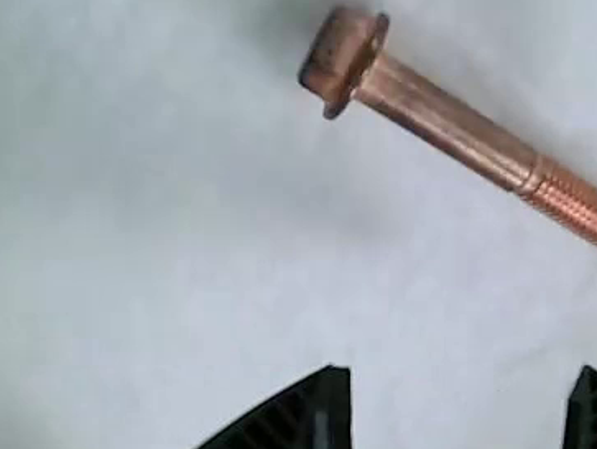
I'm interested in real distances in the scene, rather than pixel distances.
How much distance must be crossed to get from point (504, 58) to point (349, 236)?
0.05 meters

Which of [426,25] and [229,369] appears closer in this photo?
[426,25]

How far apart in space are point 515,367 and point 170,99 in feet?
0.32

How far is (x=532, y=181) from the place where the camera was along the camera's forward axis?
0.14 m

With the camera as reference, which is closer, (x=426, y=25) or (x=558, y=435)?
(x=426, y=25)

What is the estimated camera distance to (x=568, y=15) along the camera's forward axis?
132 millimetres

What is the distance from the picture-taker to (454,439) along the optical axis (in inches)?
7.39

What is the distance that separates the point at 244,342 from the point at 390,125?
0.07 meters

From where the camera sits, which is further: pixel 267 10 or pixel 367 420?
pixel 367 420

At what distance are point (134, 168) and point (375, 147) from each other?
53mm

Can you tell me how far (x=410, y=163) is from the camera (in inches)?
6.00

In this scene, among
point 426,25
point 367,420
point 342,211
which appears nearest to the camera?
point 426,25

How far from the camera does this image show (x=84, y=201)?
0.17 metres

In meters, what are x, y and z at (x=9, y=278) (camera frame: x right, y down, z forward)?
(-0.069, 0.013, 0.189)

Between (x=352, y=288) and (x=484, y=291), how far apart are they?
0.03 metres

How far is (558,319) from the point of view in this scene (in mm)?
164

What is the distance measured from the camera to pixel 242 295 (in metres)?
0.18

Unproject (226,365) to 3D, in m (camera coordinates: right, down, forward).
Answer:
(-0.018, 0.036, 0.190)

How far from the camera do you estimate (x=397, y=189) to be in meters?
0.16

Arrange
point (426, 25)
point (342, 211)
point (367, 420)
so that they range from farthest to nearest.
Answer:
point (367, 420) > point (342, 211) > point (426, 25)

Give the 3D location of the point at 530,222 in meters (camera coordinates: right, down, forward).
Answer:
(0.049, -0.001, 0.153)

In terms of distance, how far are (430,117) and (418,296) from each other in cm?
4.8

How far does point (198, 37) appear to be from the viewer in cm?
14.9
